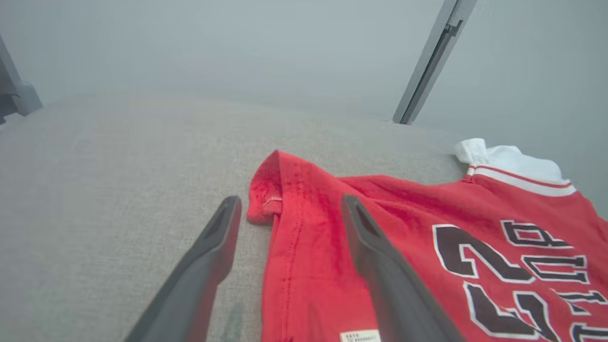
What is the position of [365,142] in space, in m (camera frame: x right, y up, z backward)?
(0.081, 0.037, -0.341)

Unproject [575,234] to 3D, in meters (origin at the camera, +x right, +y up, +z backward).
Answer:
(0.274, -0.063, -0.247)

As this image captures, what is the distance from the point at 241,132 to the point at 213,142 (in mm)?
40

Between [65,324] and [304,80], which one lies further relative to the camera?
[304,80]

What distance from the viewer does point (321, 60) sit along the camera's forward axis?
0.620 m

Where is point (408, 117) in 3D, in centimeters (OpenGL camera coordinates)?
(30.0, 15.4, -74.6)

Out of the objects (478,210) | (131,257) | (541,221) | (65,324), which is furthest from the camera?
(541,221)

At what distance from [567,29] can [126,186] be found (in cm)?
94.7

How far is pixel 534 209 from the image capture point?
0.874 feet

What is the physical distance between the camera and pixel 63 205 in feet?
0.635

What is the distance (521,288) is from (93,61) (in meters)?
0.832

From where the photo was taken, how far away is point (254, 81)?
0.635 meters

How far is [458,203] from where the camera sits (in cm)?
23.2

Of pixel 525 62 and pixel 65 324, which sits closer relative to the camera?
pixel 65 324

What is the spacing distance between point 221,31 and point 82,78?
0.362 metres

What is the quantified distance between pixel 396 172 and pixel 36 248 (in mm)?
329

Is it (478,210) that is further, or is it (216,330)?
(478,210)

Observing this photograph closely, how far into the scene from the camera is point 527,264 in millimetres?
215

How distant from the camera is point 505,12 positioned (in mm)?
584

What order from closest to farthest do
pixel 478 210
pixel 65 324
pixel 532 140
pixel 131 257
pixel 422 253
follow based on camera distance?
pixel 65 324 → pixel 131 257 → pixel 422 253 → pixel 478 210 → pixel 532 140

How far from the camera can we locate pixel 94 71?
0.582m

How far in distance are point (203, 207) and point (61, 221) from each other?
0.352 feet

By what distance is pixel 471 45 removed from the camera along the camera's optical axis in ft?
2.062
